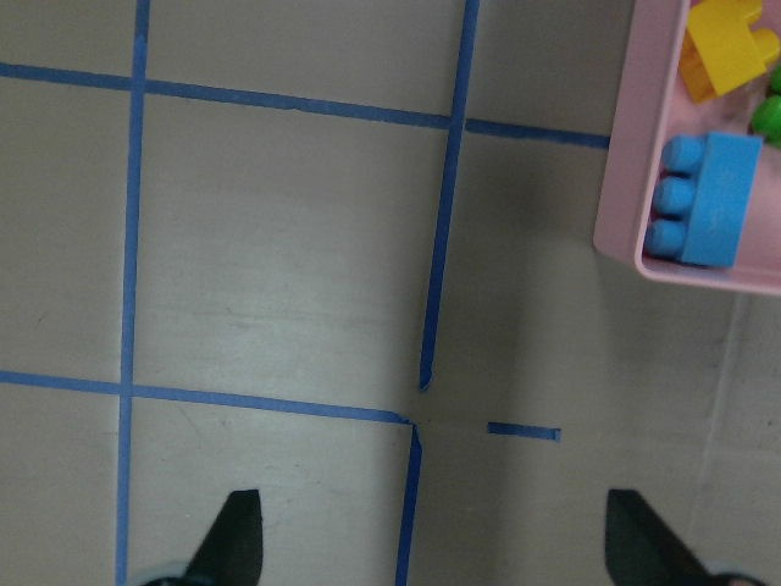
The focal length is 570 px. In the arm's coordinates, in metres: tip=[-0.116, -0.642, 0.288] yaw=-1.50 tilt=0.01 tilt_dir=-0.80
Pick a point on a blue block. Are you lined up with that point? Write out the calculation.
Blue block: at (701, 200)
Where the gripper would land: (409, 327)
Gap right in the image ≈ 0.208 m
Gap up in the image ≈ 0.094 m
Image right, in the arm's axes = (cos(yaw), sin(yaw)) = (cos(-1.50), sin(-1.50)) = (0.071, -0.997)
Image up, in the arm's axes = (-sin(yaw), cos(yaw)) = (0.997, 0.071)
Move = gap right · image right + gap up · image up = 0.208 · (0.071, -0.997) + 0.094 · (0.997, 0.071) = (0.108, -0.201) m
New position = tip + move = (-0.116, -0.642) + (0.108, -0.201) = (-0.008, -0.843) m
Distance to move = √(0.108² + (-0.201)²) = 0.228 m
Lined up (within 0.02 m)? 0.228 ≥ 0.02, so no
